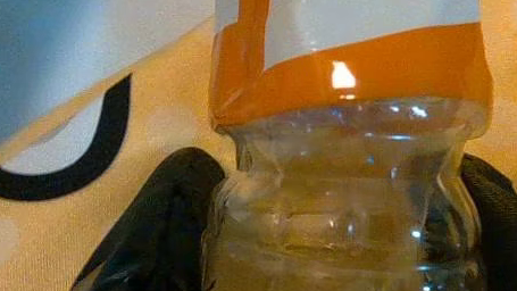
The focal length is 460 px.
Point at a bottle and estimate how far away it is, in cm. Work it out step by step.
Pixel: (344, 283)
Endpoints: (227, 132), (481, 132)
Size in pixels = 481 − 227 = 254 px
Physical size ≈ 4.4 cm
Depth = focal length × physical size ÷ size in pixels = 460 × 4.4 ÷ 254 = 8.0 cm
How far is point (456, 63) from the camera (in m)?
0.068
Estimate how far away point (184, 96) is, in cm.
11.5
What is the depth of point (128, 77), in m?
0.115
